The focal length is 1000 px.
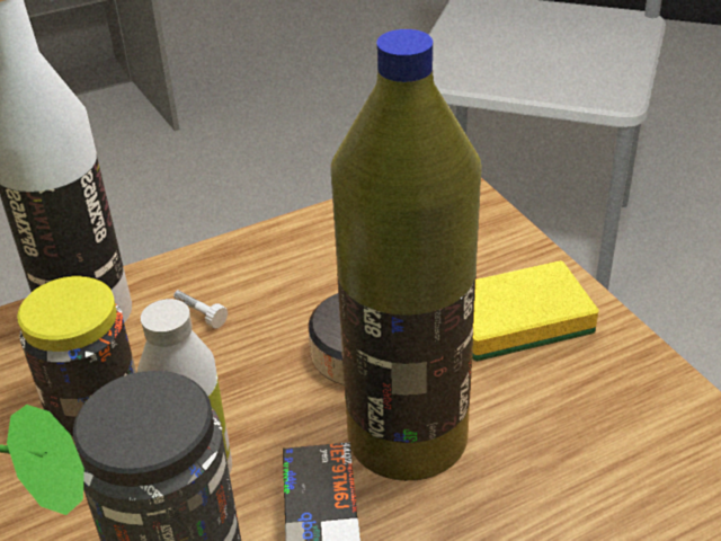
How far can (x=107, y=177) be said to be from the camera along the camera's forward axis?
2.432 m

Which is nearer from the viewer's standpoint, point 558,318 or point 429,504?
point 429,504

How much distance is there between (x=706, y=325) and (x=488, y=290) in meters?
1.282

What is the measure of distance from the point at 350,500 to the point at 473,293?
154mm

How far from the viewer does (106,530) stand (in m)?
0.573

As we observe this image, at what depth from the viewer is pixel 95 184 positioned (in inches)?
29.63

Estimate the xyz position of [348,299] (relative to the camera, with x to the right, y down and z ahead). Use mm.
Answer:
(-7, 18, 615)

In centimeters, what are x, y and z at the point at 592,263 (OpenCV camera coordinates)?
(49.1, -1.6, 211.4)

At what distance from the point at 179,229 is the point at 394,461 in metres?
1.647

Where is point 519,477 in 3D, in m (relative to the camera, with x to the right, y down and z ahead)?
(0.111, 0.144, 0.695)

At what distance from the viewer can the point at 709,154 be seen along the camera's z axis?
2419 millimetres

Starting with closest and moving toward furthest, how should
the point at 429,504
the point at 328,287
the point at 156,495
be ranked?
1. the point at 156,495
2. the point at 429,504
3. the point at 328,287

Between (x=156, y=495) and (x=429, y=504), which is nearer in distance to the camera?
(x=156, y=495)

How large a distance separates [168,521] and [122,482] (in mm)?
38

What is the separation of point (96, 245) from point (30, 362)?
11.7 cm

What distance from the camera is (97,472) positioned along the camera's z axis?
21.34 inches

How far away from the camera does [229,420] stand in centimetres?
74.5

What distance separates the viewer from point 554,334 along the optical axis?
0.789 metres

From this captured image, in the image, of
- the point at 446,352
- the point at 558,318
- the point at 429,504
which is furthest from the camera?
the point at 558,318

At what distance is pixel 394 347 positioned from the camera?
616mm

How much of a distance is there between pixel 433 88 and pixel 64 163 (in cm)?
30.7

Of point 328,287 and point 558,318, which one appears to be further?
point 328,287

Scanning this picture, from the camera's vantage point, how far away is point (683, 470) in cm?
69.4
